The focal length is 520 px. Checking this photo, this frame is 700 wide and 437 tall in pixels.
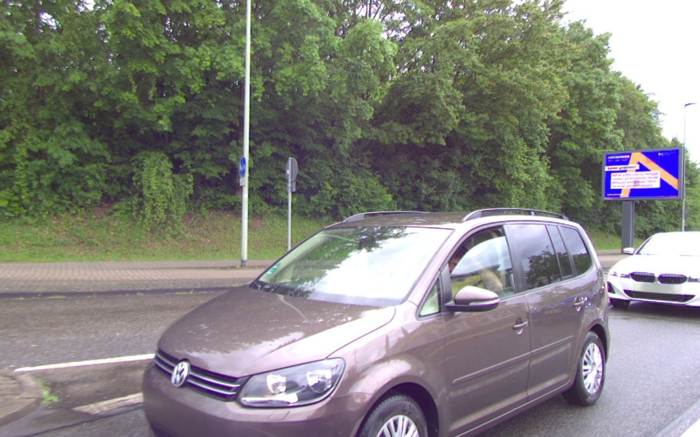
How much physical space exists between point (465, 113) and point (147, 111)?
14.1 metres

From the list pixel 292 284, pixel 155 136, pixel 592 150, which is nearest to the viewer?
pixel 292 284

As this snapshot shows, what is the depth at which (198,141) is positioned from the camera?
18683 millimetres

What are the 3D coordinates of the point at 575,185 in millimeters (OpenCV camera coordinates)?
(15251, -2175, 37821)

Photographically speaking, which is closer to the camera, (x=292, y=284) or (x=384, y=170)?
(x=292, y=284)

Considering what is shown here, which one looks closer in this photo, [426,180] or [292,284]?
[292,284]

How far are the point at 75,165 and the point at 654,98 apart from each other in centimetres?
4232

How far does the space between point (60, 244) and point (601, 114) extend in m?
31.1

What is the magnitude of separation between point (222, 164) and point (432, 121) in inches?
365

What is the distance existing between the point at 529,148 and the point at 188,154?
18.7 meters

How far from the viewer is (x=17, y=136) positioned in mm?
16213

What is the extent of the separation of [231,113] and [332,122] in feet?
22.1

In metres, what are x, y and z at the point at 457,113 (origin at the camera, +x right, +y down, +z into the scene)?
(4.29, -4.11, 21.96)

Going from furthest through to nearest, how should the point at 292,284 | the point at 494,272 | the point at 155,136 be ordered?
the point at 155,136 > the point at 292,284 > the point at 494,272

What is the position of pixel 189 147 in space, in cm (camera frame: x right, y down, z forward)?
(-666, -280, 2087)

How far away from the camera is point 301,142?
22.5m

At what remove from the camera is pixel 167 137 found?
22.0 meters

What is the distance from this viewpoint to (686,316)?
370 inches

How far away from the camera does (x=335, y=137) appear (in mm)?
24213

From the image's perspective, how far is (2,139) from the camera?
15.0 meters

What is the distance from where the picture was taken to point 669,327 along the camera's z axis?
8.27 metres

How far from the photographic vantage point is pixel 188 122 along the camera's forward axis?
19.1 m
